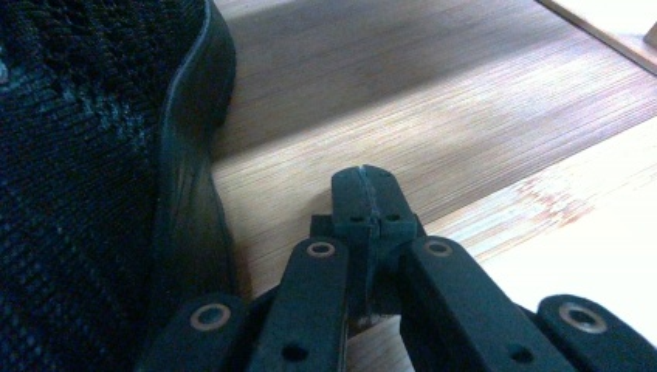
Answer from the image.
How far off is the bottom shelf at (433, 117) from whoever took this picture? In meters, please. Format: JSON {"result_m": 0.138}
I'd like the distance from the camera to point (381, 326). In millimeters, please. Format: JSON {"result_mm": 88}
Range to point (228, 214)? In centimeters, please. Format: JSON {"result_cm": 11.9}
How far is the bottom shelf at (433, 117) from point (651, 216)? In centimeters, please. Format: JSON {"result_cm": 8.0}
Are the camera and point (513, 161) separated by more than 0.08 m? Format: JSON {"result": true}
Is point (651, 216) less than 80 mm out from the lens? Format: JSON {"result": false}
